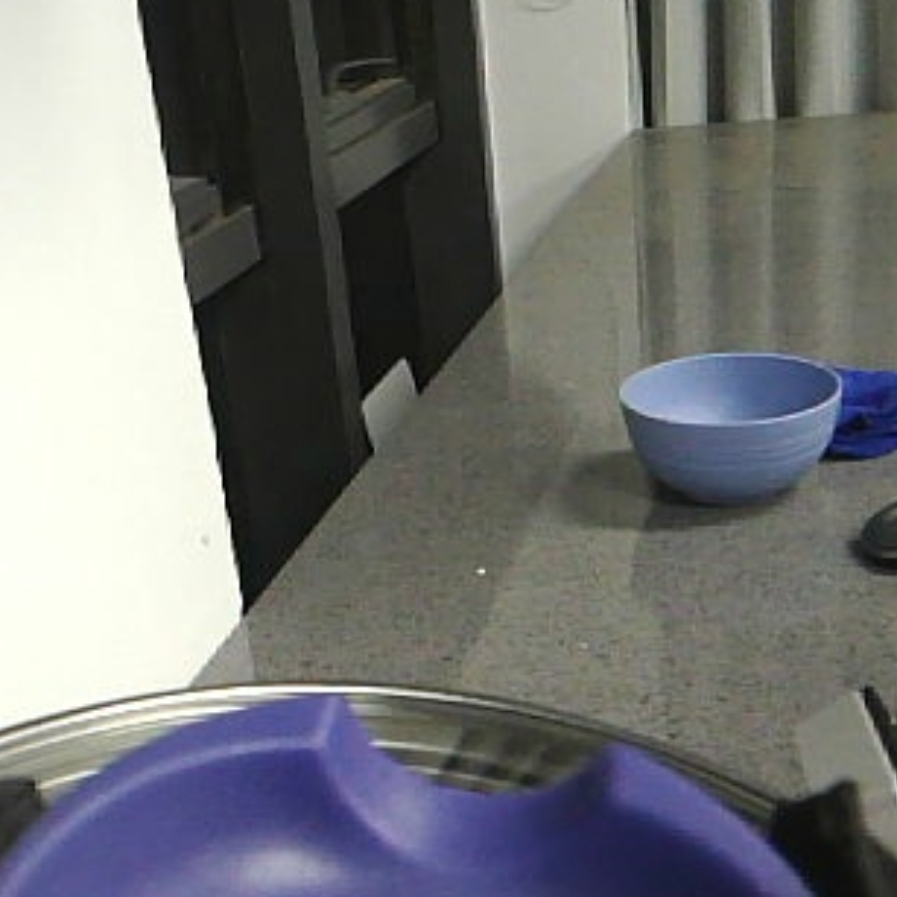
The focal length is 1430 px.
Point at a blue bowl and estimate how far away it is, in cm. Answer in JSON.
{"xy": [711, 439], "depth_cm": 90.3}
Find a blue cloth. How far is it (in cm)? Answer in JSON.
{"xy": [892, 410], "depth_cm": 102.0}
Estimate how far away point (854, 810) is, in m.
0.098
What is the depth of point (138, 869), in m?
0.090
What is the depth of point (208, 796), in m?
0.093
